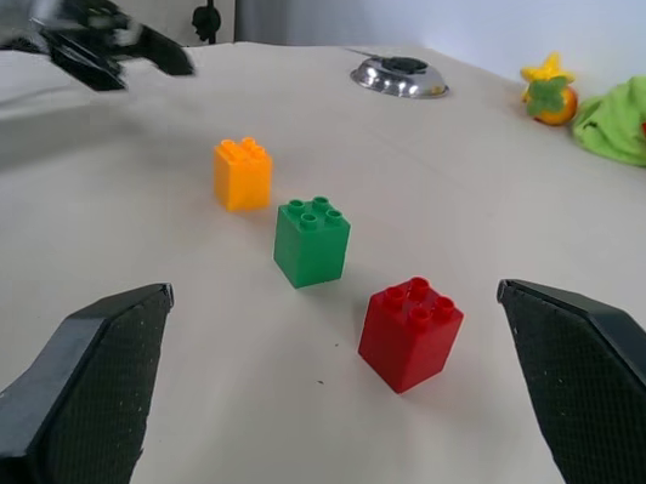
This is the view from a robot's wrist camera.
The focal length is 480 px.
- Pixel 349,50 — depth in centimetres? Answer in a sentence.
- The camera sees pixel 349,50 at a depth of 83.8 cm.
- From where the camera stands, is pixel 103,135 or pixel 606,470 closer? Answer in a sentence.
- The nearer to the camera, of pixel 103,135 and pixel 606,470, is pixel 606,470.
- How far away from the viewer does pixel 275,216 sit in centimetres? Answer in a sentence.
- The distance from the camera to pixel 275,216 is 35.3 cm.
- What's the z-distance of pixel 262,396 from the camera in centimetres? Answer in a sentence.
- The distance from the camera to pixel 262,396 is 21.7 cm.
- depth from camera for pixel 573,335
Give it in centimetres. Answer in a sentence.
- The camera sees pixel 573,335 at a depth of 7.6 cm.
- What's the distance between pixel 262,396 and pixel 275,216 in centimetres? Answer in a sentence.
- Taking depth into account, pixel 262,396 and pixel 275,216 are 16.3 cm apart.
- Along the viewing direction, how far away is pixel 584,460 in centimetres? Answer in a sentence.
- Judging by eye, pixel 584,460 is 7.3 cm from the camera.
